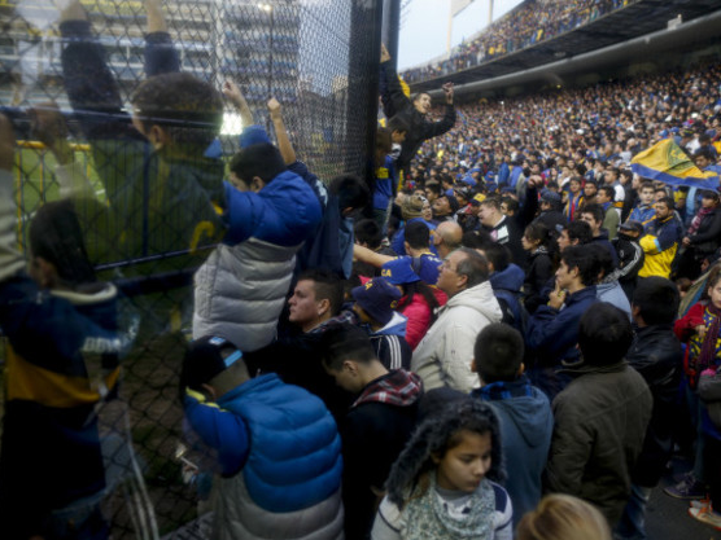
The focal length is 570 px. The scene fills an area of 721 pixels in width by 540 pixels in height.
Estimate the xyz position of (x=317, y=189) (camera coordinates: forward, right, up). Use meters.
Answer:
(2.73, -0.21, 0.38)

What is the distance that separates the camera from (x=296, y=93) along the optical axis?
3395mm

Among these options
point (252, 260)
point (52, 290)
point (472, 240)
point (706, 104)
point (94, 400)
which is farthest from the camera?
point (706, 104)

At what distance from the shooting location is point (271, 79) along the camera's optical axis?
117 inches

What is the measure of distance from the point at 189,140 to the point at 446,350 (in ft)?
5.67

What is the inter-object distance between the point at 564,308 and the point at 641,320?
45cm

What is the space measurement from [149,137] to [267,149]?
62cm

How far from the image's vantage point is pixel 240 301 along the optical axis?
85.1 inches

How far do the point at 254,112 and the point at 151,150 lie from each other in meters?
1.21

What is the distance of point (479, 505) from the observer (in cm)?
195

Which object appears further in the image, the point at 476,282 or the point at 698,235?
the point at 698,235

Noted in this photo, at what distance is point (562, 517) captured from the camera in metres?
1.65

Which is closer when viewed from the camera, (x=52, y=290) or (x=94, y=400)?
(x=52, y=290)

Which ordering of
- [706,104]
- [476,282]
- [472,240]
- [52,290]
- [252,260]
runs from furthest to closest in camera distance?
1. [706,104]
2. [472,240]
3. [476,282]
4. [252,260]
5. [52,290]

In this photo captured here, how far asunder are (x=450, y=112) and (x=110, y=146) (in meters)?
4.42

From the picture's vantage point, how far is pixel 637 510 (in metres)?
3.07

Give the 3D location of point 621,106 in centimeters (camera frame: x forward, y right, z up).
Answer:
(2331, 1079, 675)

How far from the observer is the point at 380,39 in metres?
4.50

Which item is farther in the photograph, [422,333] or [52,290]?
[422,333]

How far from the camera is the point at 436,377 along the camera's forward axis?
9.90ft

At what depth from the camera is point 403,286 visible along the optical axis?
145 inches

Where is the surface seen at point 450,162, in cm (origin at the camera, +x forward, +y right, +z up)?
(2466, 391, 466)

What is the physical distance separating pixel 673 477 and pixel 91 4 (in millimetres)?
4495
